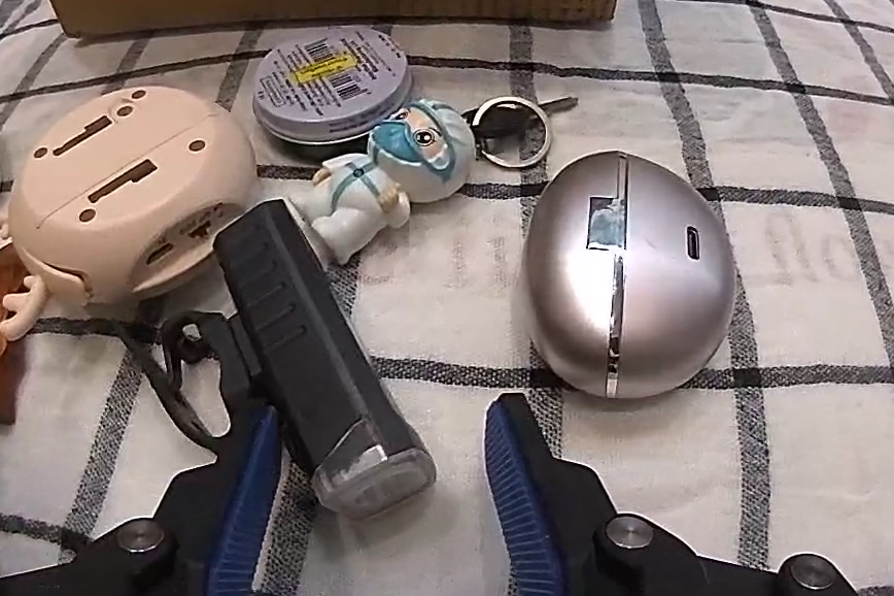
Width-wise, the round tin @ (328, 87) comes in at 48 mm.
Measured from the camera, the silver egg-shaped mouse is 123 mm away.
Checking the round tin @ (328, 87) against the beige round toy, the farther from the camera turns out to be the round tin.
